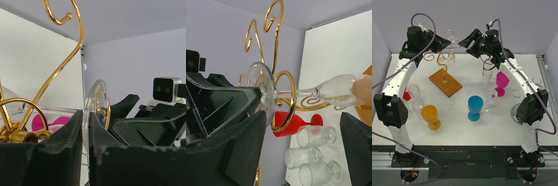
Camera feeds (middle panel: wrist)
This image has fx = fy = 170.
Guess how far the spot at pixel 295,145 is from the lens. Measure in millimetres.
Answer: 749 mm
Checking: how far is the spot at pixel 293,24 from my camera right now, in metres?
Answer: 0.723 m
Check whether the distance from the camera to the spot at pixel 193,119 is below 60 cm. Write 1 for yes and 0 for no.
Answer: 1
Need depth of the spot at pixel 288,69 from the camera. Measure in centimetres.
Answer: 75.8 cm
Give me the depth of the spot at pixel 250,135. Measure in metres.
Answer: 0.107 m
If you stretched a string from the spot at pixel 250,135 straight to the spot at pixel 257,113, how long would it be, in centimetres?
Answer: 3.1 cm
